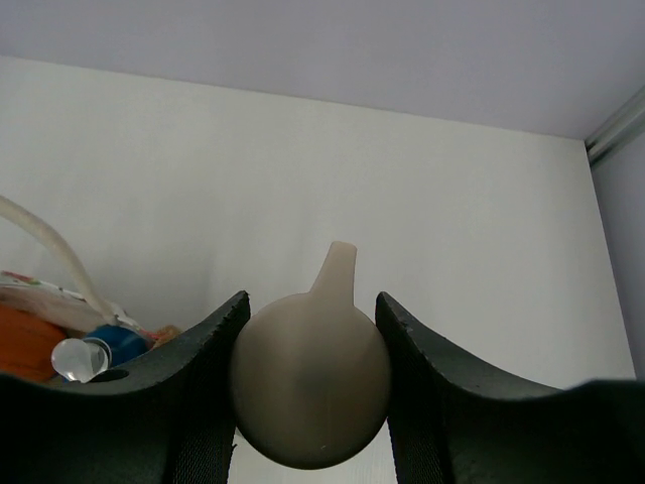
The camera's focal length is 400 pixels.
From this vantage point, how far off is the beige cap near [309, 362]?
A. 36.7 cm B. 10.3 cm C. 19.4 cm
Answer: B
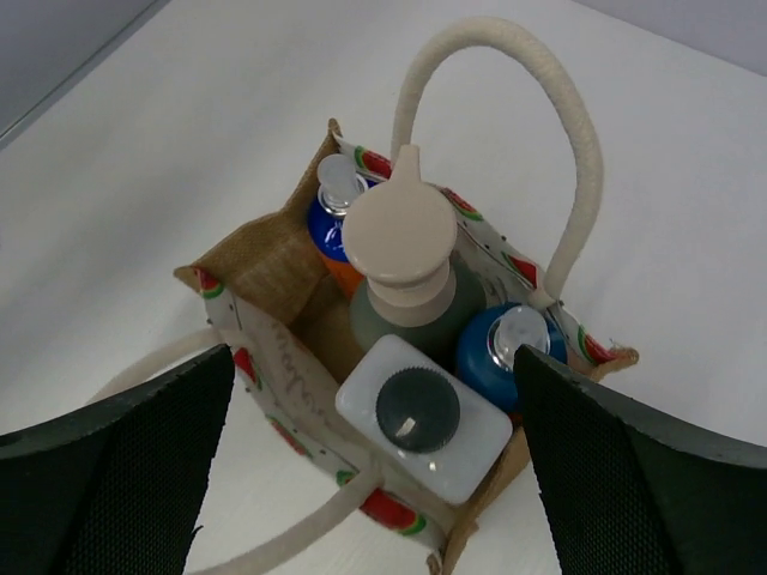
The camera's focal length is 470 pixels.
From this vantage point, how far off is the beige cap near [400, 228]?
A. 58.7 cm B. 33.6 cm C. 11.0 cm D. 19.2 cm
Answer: D
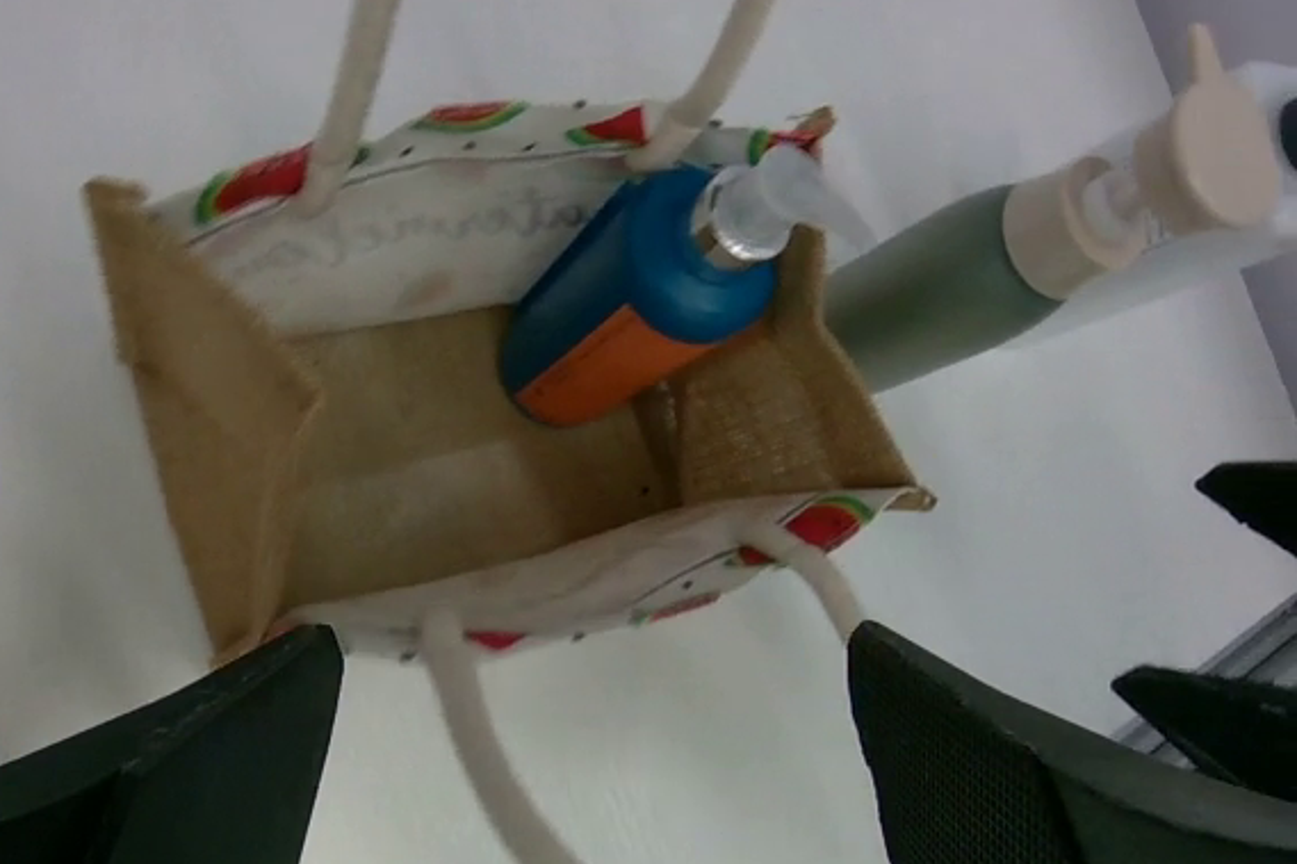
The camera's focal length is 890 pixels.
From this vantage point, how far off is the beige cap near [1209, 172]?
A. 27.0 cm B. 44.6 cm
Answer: A
